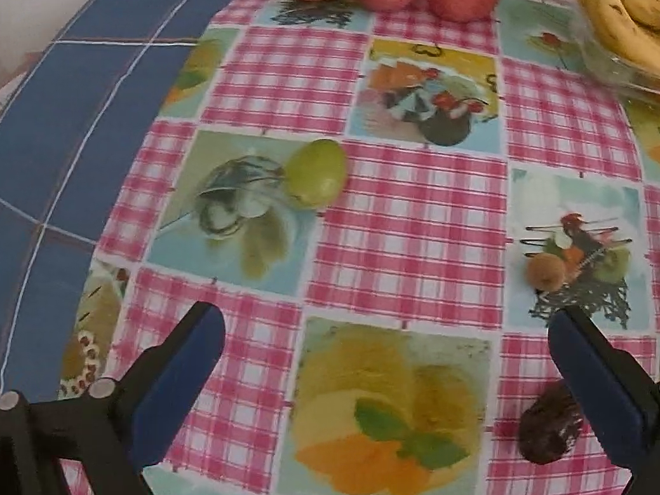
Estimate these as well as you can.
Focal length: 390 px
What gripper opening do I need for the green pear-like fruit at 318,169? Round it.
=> 4 centimeters.
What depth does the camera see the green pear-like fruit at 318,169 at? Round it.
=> 24 centimeters.
